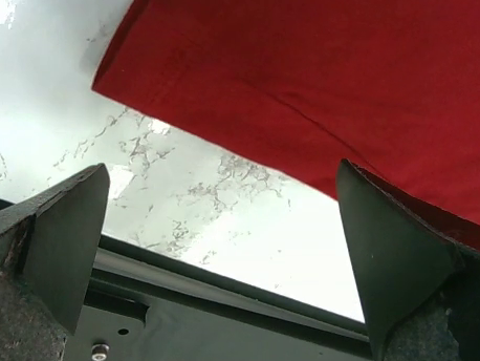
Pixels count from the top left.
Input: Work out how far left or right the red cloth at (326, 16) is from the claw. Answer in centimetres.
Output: right 4.1 centimetres
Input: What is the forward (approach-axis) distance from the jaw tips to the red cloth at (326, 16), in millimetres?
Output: about 51 millimetres
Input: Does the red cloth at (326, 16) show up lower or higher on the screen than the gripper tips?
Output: higher
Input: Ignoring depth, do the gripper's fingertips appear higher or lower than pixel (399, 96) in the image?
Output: lower
